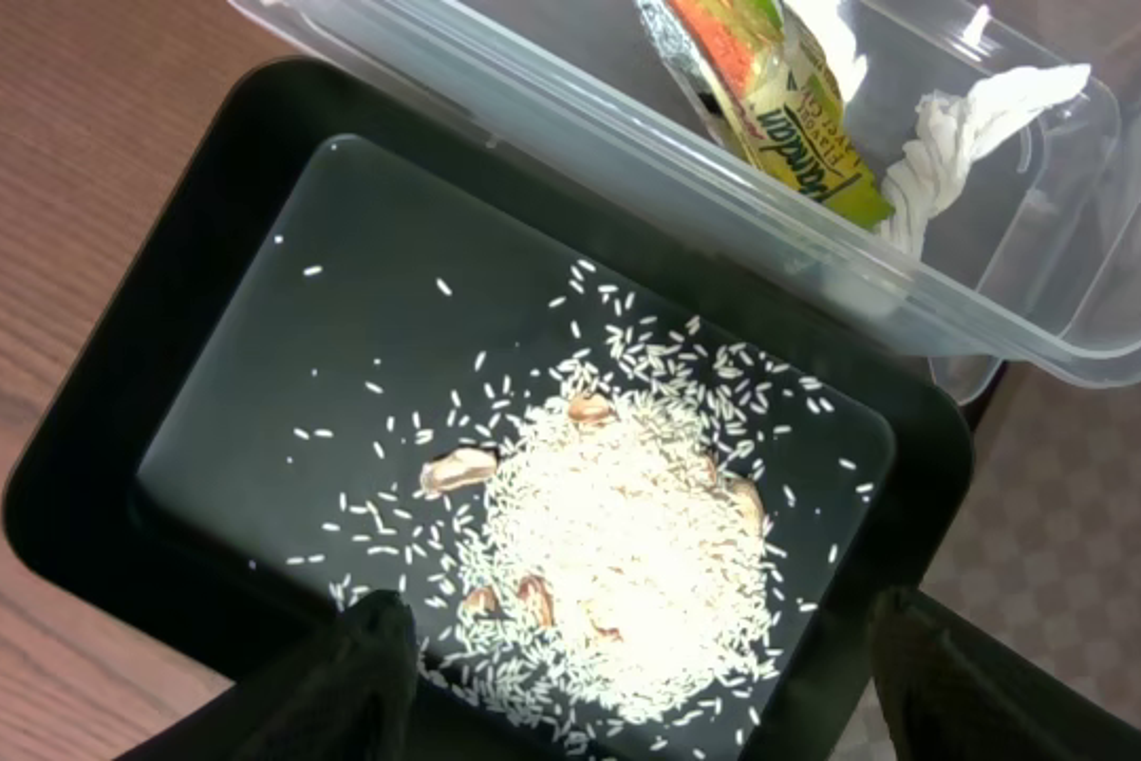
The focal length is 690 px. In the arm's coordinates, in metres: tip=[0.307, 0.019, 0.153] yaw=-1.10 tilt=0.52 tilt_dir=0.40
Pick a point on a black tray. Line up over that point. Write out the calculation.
Black tray: at (136, 552)
Going straight down, the gripper lands at: (617, 499)
Offset right in the picture ≈ -0.175 m
Offset up in the picture ≈ -0.021 m
Picture right, in the arm's axes = (cos(yaw), sin(yaw)) = (cos(-1.10), sin(-1.10)) = (0.454, -0.891)
Picture up, in the arm's axes = (-sin(yaw), cos(yaw)) = (0.891, 0.454)
Move = offset right × picture right + offset up × picture up = -0.175 × (0.454, -0.891) + (-0.021) × (0.891, 0.454) = (-0.098, 0.146) m
Target = tip + move = (0.307, 0.019) + (-0.098, 0.146) = (0.209, 0.165) m
Distance to move = √((-0.098)² + 0.146²) = 0.176 m
Lined up before the move (within 0.02 m)? 0.176 ≥ 0.02, so no
